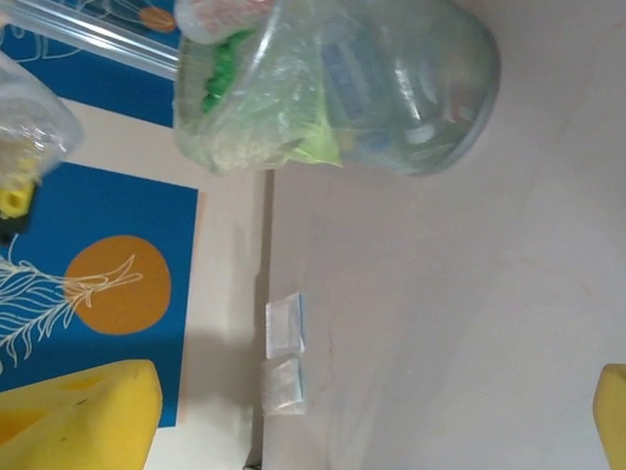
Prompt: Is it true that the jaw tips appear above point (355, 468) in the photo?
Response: yes

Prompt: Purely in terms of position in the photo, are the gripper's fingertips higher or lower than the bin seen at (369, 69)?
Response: lower

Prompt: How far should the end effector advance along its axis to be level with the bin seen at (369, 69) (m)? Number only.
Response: 0.361

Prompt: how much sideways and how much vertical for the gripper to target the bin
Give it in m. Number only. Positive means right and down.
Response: -0.007, -0.006

